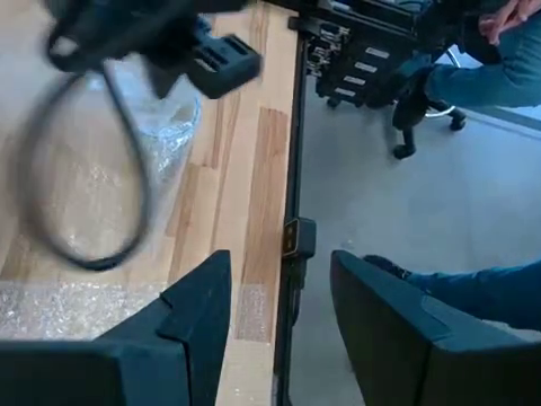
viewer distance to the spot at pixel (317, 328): 1272 millimetres
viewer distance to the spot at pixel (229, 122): 526 millimetres
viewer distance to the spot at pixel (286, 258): 475 millimetres
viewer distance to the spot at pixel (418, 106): 1436 millimetres
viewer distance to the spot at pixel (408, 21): 676 millimetres
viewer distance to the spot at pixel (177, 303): 70 millimetres
